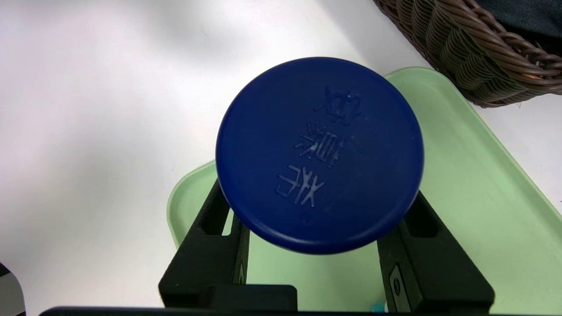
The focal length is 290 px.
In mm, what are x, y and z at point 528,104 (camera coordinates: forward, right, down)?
(245, 213, -48)

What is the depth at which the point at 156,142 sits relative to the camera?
0.271 metres

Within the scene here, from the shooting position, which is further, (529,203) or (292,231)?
(529,203)

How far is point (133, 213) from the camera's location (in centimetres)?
25.2

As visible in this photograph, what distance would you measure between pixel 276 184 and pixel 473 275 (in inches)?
2.13

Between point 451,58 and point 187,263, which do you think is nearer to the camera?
point 187,263

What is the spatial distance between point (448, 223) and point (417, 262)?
7.09 inches

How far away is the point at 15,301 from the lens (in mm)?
237

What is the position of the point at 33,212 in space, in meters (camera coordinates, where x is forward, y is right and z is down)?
(0.262, -0.232, 0.049)

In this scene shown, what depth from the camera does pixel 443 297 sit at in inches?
2.56

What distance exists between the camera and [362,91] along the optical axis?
0.249ft

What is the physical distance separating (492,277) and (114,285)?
297 millimetres

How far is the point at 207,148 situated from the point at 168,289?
205 millimetres

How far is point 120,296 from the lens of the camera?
23.2 cm

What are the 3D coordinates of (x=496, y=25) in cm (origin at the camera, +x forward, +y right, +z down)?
(16.0, 12.1, -7.6)

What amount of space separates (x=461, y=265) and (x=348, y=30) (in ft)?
0.878

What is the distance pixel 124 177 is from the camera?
0.864ft

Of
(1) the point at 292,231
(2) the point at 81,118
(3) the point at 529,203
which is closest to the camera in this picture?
(1) the point at 292,231

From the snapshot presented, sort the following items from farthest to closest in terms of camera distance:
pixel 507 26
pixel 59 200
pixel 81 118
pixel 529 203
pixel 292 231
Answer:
pixel 81 118
pixel 59 200
pixel 507 26
pixel 529 203
pixel 292 231

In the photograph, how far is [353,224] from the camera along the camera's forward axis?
6.7 centimetres

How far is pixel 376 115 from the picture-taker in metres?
0.074

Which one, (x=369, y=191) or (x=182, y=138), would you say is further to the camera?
(x=182, y=138)

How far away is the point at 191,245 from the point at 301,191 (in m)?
0.036
